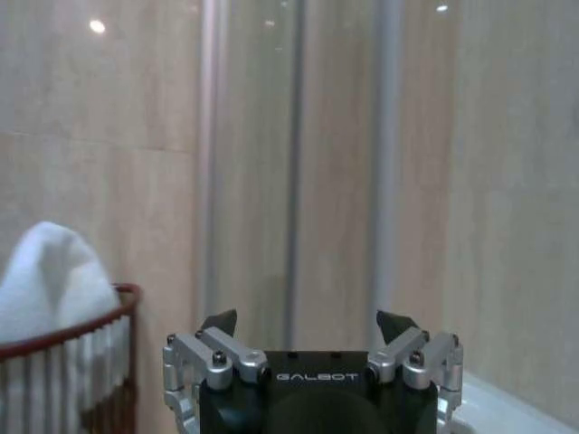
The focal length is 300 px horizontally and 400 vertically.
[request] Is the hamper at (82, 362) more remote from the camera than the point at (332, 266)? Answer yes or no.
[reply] no
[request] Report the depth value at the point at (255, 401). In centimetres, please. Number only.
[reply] 11.5
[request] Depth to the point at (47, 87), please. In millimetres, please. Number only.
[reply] 525
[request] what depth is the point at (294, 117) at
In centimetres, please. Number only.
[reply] 72.0
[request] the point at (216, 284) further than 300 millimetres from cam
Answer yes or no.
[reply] yes
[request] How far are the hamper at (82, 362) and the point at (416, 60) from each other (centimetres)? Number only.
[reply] 96.1
